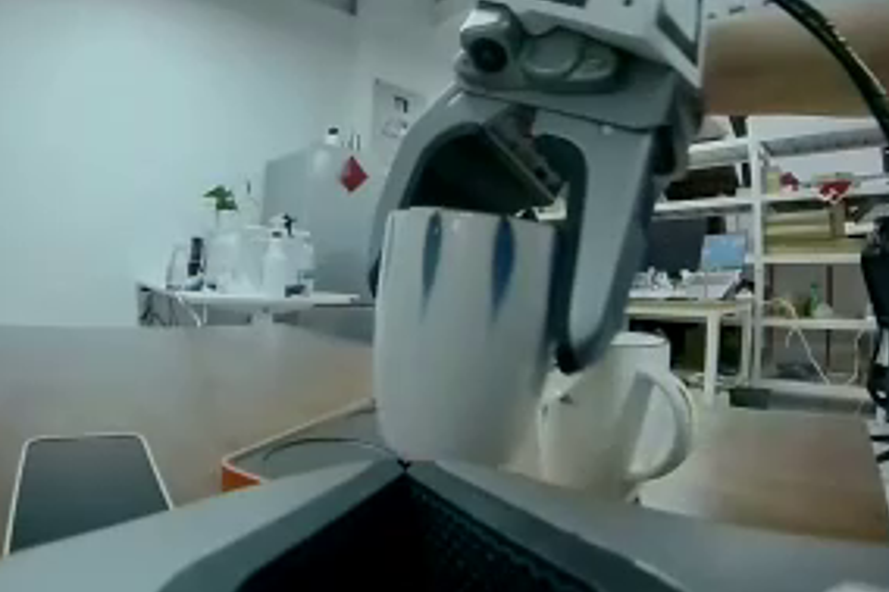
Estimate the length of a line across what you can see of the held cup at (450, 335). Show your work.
Real size ≈ 6.3 cm
Opposite edges: (374, 329), (548, 343)
Size in pixels = √((548 - 374)² + (343 - 329)²) = 175 px
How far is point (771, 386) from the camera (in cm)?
244.0
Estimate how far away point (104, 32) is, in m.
2.360
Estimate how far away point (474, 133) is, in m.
0.227
